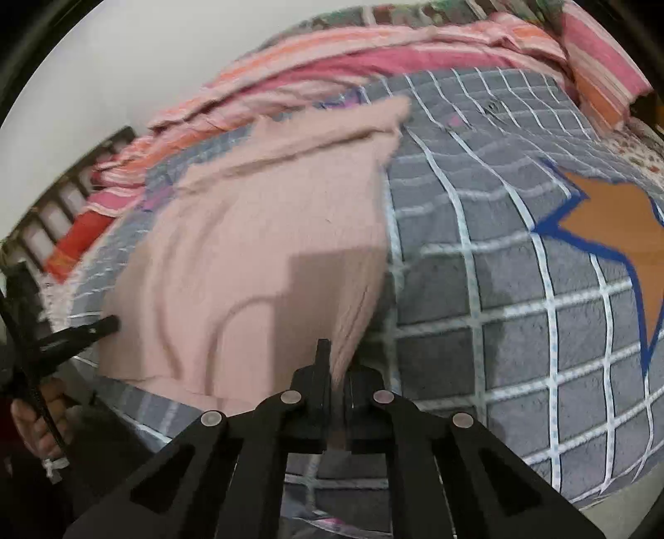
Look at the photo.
Q: Point (395,171) and point (298,445): which one is nearer to the camera?
(A) point (298,445) (B) point (395,171)
A: (A) point (298,445)
Q: Point (374,348) and point (370,380): which one is nearer to the camera?
(A) point (374,348) (B) point (370,380)
A: (B) point (370,380)
Q: Point (160,117) and point (516,101): which one is nearer to the camera?
(A) point (516,101) (B) point (160,117)
A: (A) point (516,101)
Q: From this vantage point, how far off is point (420,265)?
(A) 12 cm (B) 25 cm (C) 8 cm (D) 17 cm
A: (A) 12 cm
Q: Please give distance of point (395,171) from point (420,265).
(A) 10 cm (B) 5 cm
A: (A) 10 cm
